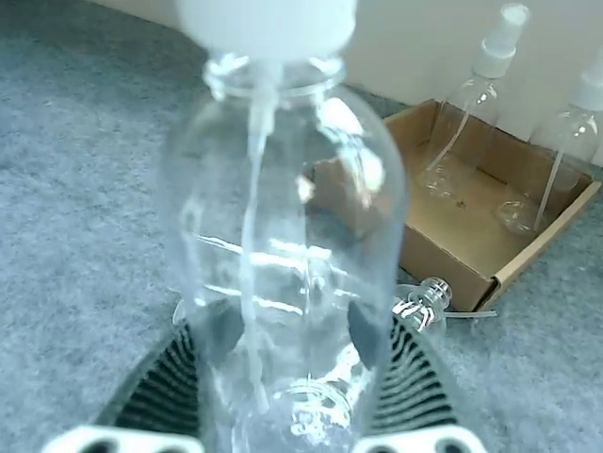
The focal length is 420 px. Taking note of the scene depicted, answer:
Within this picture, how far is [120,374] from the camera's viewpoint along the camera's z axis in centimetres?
22.1

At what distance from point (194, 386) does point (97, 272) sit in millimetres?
205

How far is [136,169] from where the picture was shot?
342mm

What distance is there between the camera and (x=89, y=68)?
17.88 inches

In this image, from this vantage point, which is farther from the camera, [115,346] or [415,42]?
[415,42]

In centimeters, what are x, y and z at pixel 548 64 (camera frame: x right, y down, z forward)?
(21.2, -14.5, 38.1)

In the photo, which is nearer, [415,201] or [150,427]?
[150,427]

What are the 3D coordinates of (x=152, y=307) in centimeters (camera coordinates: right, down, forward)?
(-9.5, 4.8, 25.2)

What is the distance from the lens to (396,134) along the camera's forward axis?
0.36 metres

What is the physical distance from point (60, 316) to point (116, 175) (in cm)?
13.1

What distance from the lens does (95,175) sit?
0.33 m

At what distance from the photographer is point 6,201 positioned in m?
0.30

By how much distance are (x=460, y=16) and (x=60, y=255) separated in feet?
1.26

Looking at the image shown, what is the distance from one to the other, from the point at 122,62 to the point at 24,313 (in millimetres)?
329

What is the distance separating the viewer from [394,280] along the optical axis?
10.51 inches

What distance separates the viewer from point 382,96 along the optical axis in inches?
18.57

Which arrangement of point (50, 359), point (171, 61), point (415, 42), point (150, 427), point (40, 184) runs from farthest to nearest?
point (171, 61), point (415, 42), point (40, 184), point (50, 359), point (150, 427)
